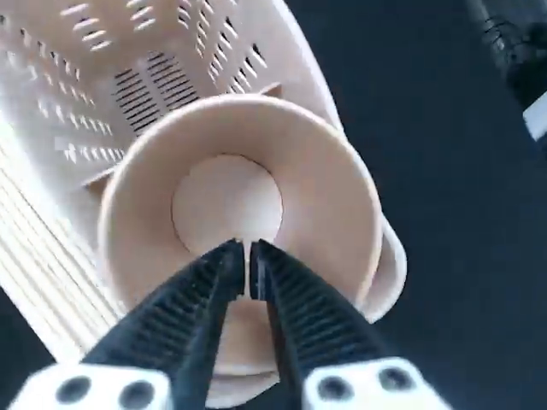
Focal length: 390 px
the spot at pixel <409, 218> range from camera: 0.301 m
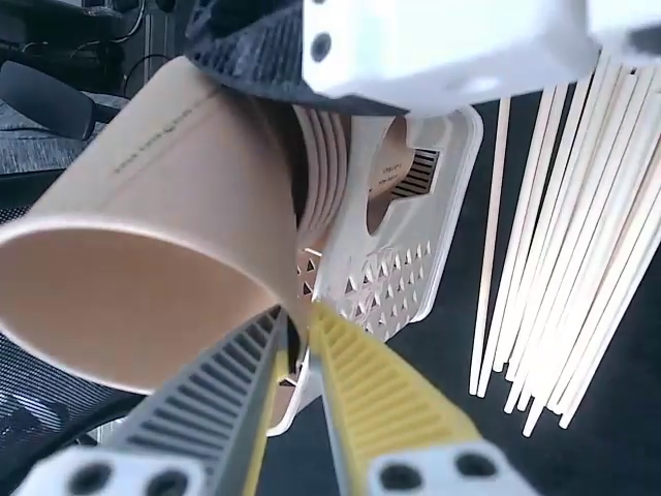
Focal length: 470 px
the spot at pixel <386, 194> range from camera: 0.212 m
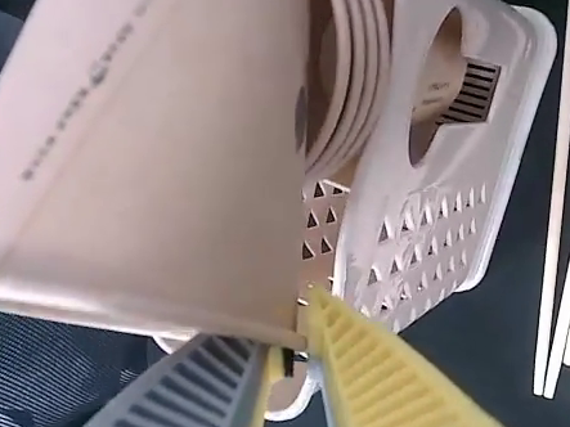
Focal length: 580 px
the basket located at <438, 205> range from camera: 0.216 m
